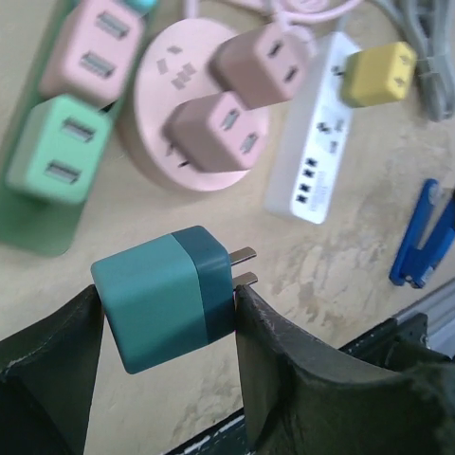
<question>Measure the width of the teal plug @ (166, 288) from the image.
a. 2.9 inches
b. 1.7 inches</question>
<answer>b. 1.7 inches</answer>
<question>Which is the more distant of the yellow adapter and the round pink power strip @ (172, 75)?
a. the round pink power strip
b. the yellow adapter</question>
<answer>b. the yellow adapter</answer>
